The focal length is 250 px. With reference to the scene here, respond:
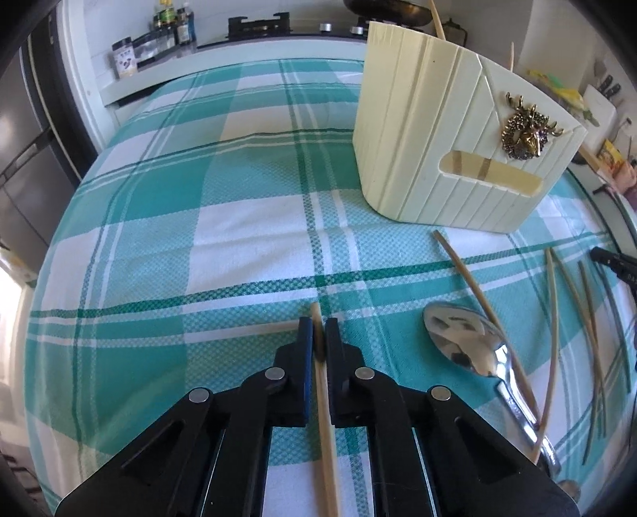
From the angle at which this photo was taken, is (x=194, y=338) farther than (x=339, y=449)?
Yes

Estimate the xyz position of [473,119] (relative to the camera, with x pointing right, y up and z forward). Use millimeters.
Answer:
(81, 73, 91)

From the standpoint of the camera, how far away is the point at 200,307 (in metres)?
0.126

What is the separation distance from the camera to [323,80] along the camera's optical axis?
0.328 meters

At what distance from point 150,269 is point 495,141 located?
225mm

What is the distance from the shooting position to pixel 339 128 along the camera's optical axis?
232mm

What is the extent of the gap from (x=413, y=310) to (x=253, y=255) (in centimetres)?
10.0

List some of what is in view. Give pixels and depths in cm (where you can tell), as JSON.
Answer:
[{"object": "spoon", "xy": [466, 342], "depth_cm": 11.3}, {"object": "pale chopstick", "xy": [325, 398]}, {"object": "checked cloth", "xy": [239, 239], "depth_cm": 15.1}, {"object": "cream holder", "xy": [438, 139], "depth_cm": 10.6}]

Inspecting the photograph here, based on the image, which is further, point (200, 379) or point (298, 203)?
point (298, 203)

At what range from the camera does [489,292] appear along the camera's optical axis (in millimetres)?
140

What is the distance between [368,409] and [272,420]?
0.031 m

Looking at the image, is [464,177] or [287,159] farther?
[287,159]

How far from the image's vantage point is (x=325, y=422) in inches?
3.89

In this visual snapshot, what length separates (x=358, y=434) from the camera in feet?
0.318

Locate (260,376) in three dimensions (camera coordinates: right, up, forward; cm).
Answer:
(-1.9, -3.8, 7.6)

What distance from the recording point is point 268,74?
346mm

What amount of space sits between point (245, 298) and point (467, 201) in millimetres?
155

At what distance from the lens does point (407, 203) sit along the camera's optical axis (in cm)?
15.0
